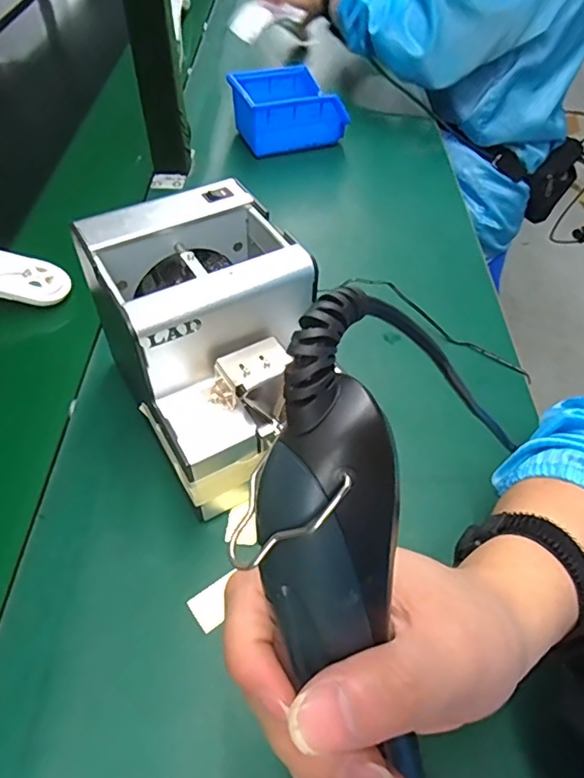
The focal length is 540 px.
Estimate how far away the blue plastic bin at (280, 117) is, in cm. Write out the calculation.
Opposite edges: (235, 127), (345, 108)
Physical size ≈ 15.4 cm
Size in pixels = sqrt((345 - 235)^2 + (127 - 108)^2) = 112 px
Depth = focal length * physical size / size in pixels = 540 * 15.4 / 112 = 74.2 cm
